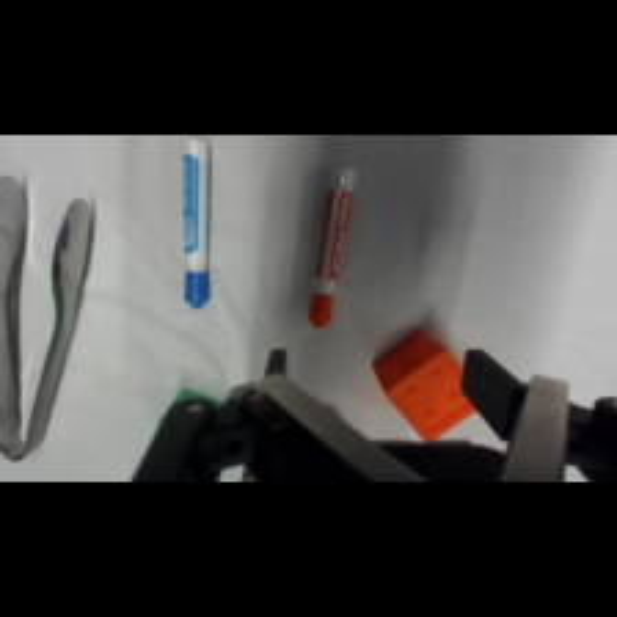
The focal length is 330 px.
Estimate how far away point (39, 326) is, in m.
0.28
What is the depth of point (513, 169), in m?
0.26
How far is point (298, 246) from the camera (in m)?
0.27
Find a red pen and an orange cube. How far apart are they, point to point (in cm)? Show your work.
Red pen: pixel (342, 188), depth ≈ 24.7 cm
Orange cube: pixel (422, 381), depth ≈ 24.8 cm
Difference across the image ≈ 15.6 cm
Depth difference = 24.8 − 24.7 = 0.1 cm
Total distance = √(difference across the image² + depth difference²) = √(15.6² + 0.1²) = 15.6 cm
